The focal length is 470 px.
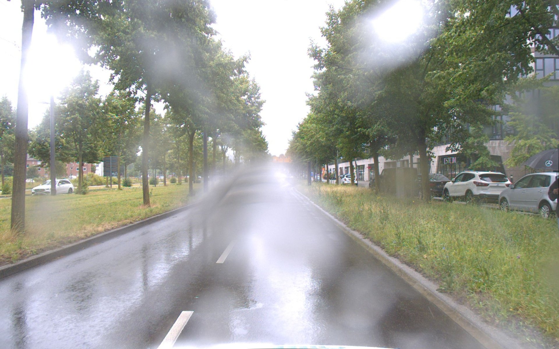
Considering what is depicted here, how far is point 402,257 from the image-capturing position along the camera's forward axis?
27.3ft

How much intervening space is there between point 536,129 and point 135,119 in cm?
3847

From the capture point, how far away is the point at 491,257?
639 cm

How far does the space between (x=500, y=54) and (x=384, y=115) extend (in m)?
7.53

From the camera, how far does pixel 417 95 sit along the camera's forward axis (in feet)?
57.9

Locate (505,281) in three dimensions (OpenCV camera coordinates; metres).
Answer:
(2.54, 1.20, 5.40)

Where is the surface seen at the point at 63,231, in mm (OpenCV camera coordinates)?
(-5369, 1395, 11466)

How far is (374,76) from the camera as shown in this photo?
19363 millimetres

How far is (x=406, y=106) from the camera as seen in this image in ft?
61.8

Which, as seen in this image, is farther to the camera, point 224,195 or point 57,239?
point 224,195

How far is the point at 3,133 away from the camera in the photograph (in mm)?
48835

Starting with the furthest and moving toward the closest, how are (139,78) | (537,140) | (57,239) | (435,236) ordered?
(537,140) > (139,78) > (57,239) > (435,236)

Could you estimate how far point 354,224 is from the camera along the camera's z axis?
13.4 meters

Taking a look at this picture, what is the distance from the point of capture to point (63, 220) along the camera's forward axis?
15419 millimetres

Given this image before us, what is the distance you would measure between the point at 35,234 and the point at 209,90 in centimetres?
1070

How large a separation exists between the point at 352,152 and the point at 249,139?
91.2 feet

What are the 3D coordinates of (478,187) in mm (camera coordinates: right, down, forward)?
(8316, 647, 20084)

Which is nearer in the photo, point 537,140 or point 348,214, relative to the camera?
point 348,214

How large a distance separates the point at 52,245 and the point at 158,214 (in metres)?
7.47

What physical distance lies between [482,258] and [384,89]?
12173 millimetres

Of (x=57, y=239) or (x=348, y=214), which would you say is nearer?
(x=57, y=239)

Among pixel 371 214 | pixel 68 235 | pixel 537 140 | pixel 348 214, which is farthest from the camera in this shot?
pixel 537 140

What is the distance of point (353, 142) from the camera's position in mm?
31902
